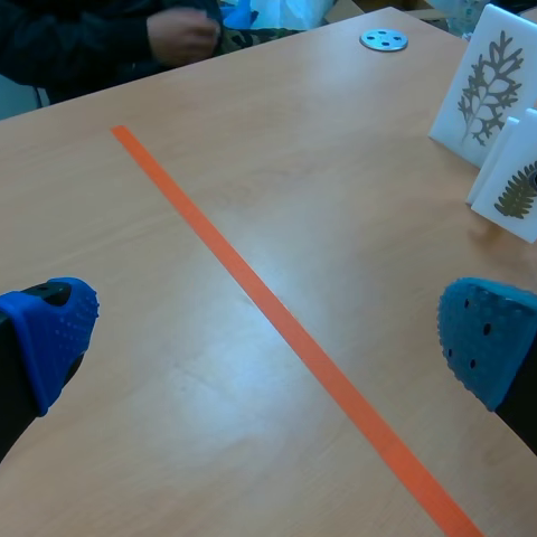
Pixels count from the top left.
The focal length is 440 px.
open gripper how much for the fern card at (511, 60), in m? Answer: 0.086 m
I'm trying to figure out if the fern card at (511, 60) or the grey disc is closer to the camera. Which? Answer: The fern card
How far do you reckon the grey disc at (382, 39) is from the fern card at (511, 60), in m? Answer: 0.313 m
